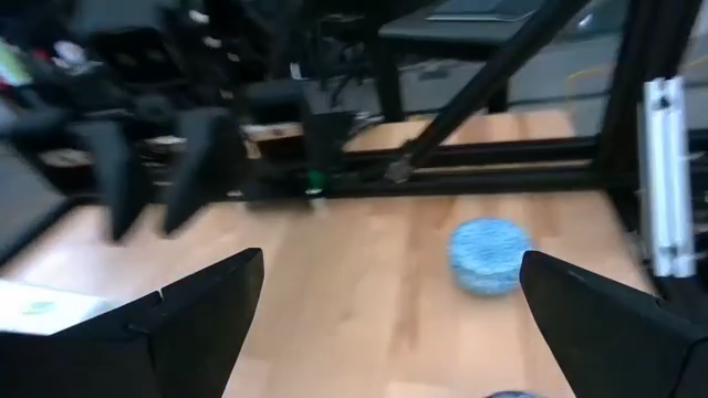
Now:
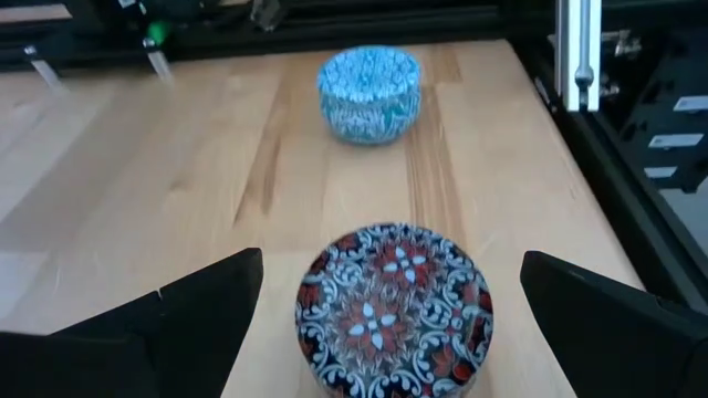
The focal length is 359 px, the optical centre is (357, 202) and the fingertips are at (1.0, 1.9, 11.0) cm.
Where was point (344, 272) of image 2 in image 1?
out of view
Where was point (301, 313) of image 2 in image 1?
out of view
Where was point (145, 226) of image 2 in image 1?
[328, 348]
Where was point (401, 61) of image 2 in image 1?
[512, 240]
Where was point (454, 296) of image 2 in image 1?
out of view
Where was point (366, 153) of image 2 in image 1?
[484, 302]
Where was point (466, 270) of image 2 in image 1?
out of view
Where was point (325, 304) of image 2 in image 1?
out of view
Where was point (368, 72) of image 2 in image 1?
[489, 248]
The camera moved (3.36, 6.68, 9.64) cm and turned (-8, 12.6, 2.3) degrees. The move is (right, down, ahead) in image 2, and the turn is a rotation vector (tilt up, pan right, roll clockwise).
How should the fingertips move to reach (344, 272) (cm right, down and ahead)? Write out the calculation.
Same point in image 1: out of view, so can't triangulate
Depth ≈ 11.6 cm
Right of the camera = (x - centre x) × depth / focal length = (344 - 357) × 11.6 / 359 = -0.4 cm
Down from the camera = (y - centre y) × depth / focal length = (272 - 202) × 11.6 / 359 = 2.3 cm
Offset = (right, down, depth) - fingertips = (-0.4, 2.3, 11.6) - (1.0, 1.9, 11.0) = (-1.4, 0.4, 0.6) cm
Between the fingers? yes
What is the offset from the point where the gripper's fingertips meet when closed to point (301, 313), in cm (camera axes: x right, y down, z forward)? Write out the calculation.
Same point in image 1: out of view, so can't triangulate
Depth ≈ 10.8 cm
Right of the camera = (x - centre x) × depth / focal length = (301 - 357) × 10.8 / 359 = -1.7 cm
Down from the camera = (y - centre y) × depth / focal length = (313 - 202) × 10.8 / 359 = 3.3 cm
Offset = (right, down, depth) - fingertips = (-1.7, 3.3, 10.8) - (1.0, 1.9, 11.0) = (-2.7, 1.4, -0.2) cm
Between the fingers? maybe
